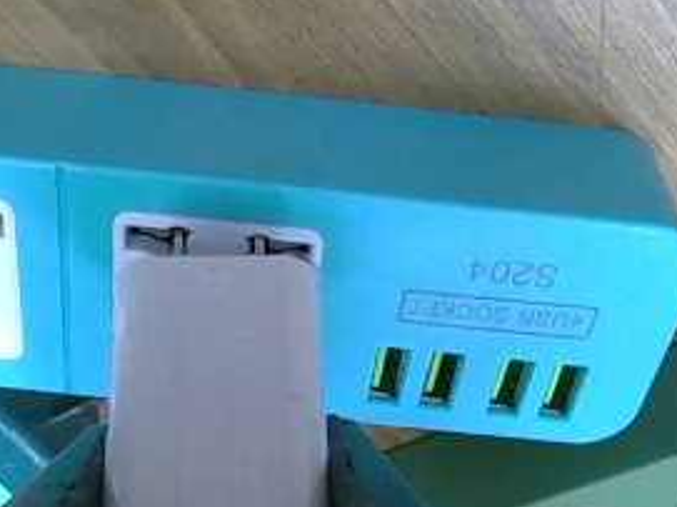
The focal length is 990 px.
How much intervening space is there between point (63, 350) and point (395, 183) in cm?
6.4

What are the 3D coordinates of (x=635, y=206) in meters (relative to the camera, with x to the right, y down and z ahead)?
(0.047, -0.007, 0.160)

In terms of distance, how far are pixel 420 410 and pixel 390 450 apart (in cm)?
5.4

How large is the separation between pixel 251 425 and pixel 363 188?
4.6 cm

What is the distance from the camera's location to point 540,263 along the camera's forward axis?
0.159 meters

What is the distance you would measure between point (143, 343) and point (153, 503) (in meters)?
0.024

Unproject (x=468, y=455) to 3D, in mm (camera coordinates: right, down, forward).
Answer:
(28, 44, 215)

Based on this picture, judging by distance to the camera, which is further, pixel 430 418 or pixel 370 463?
pixel 430 418

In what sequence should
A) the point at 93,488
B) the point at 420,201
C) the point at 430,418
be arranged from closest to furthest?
the point at 93,488 → the point at 420,201 → the point at 430,418

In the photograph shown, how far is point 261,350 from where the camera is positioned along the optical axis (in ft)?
0.431

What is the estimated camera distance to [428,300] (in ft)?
0.534

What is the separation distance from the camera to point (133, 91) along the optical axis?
16.8 cm

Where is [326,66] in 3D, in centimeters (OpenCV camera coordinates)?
(-0.2, -3.2, 17.3)

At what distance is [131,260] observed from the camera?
0.505ft

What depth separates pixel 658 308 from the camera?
16.5 centimetres

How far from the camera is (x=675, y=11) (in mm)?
169

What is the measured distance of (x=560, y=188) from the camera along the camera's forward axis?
0.161m

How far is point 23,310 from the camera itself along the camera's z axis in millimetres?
164

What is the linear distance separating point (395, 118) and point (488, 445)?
0.080 metres

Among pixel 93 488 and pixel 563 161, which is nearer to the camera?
pixel 93 488

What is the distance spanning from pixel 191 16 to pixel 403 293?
5.8 centimetres

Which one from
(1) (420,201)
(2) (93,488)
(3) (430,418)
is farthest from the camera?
(3) (430,418)
